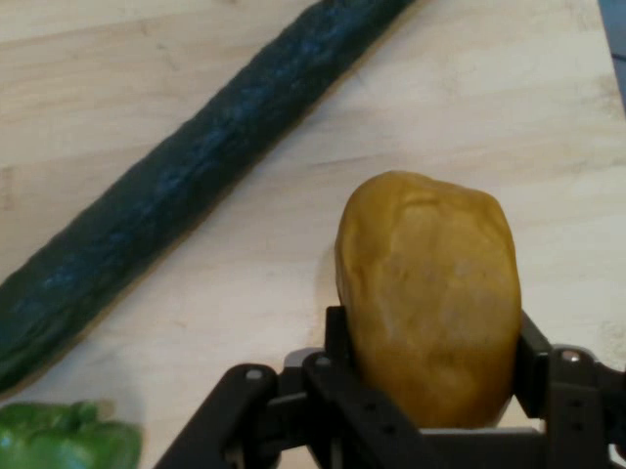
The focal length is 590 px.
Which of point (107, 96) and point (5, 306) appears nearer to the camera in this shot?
point (5, 306)

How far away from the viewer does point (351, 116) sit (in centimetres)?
30.3

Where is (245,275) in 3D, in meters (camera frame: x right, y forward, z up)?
(-0.033, 0.288, -0.020)

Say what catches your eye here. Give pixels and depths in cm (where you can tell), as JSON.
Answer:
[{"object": "rounded ochre-yellow potato", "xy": [427, 294]}, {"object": "pepper", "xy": [64, 441]}, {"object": "long dark-green cucumber", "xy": [176, 195], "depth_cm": 26.4}]

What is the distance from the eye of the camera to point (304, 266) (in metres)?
0.286

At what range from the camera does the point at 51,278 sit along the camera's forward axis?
249 millimetres

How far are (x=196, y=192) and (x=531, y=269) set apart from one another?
159mm

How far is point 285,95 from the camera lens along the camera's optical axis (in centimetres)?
27.5

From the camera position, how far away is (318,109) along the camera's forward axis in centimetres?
30.5

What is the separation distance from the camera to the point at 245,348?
27.8cm

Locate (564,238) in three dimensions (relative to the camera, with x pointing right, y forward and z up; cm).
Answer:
(11.8, 28.0, -0.2)

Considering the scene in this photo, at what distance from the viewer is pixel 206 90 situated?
12.21 inches

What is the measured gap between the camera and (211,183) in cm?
27.2

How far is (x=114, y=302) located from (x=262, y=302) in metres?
0.069

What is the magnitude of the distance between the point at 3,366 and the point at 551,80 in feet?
0.926

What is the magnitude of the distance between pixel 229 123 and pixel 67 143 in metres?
0.097
